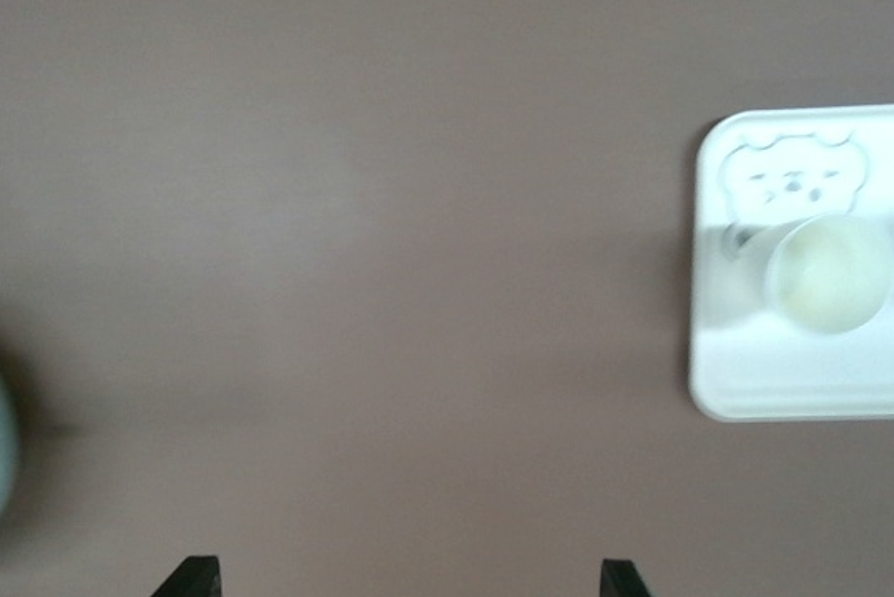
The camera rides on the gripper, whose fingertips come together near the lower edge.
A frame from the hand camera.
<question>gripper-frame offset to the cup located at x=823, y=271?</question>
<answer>right: 0.274 m, then up: 0.091 m, then forward: 0.298 m</answer>
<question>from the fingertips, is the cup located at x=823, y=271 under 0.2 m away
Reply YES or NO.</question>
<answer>NO</answer>
